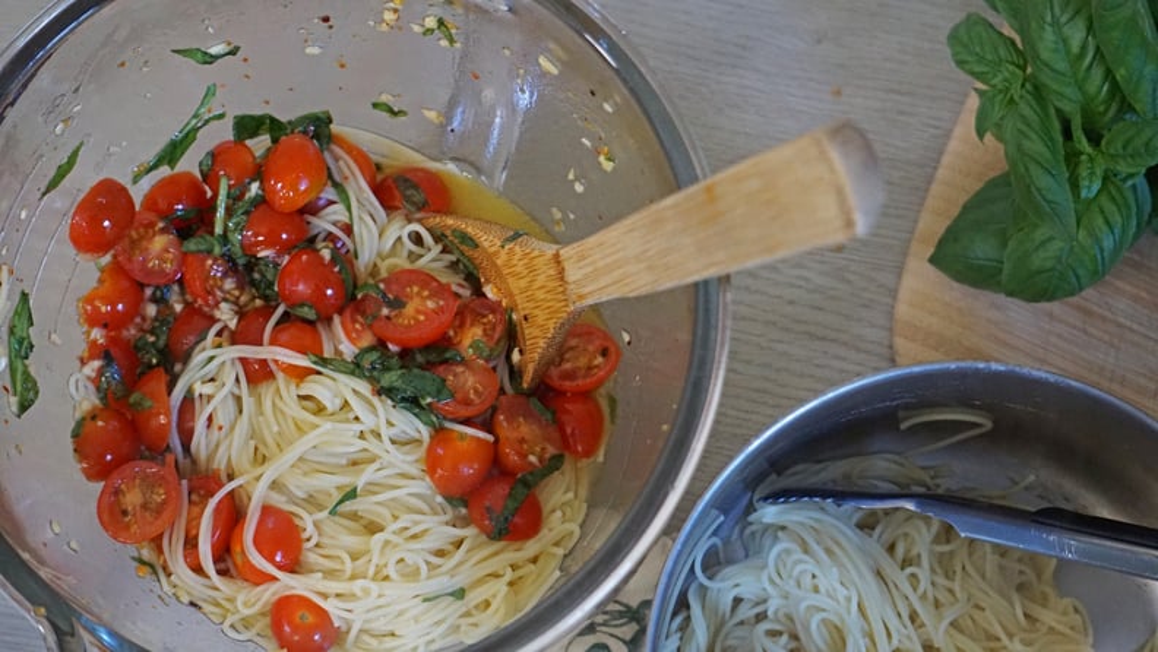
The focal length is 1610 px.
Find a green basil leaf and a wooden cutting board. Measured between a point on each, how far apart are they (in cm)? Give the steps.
Green basil leaf: pixel (1040, 163), depth ≈ 63.8 cm
Wooden cutting board: pixel (1019, 328), depth ≈ 72.9 cm
Difference in the image plane ≈ 6.8 cm
Depth difference = 72.9 − 63.8 = 9.1 cm
Distance = √(difference in the image plane² + depth difference²) = √(6.8² + 9.1²) = 11.4 cm
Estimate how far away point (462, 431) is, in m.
0.677
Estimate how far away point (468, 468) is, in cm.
67.5
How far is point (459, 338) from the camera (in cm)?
68.5
